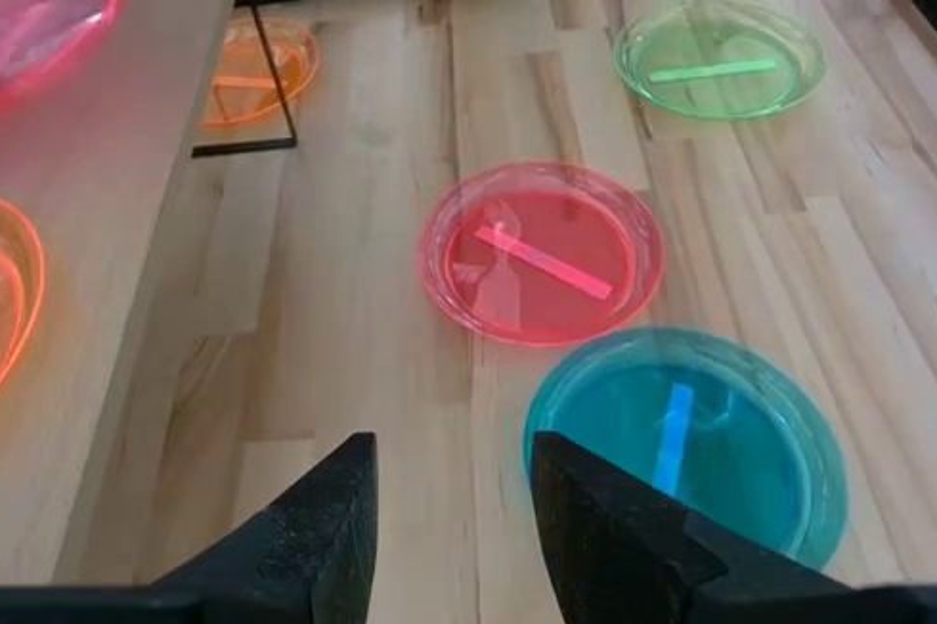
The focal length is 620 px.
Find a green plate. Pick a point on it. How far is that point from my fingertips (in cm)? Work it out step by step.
Where the fingertips would meet: pixel (463, 453), depth: about 10.9 cm
Green plate: pixel (719, 58), depth: about 51.3 cm
Ahead = object depth - fingertip depth = 51.3 - 10.9 = 40.4 cm
Right of the fingertips: about 25.5 cm
Down from the fingertips: about -26.1 cm
Distance = sqrt(ahead^2 + right^2 + down^2) = sqrt(40.4^2 + 25.5^2 + (-26.1)^2) = 54.4 cm
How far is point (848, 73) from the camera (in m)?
0.488
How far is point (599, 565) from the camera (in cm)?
7.8
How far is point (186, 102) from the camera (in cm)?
31.5
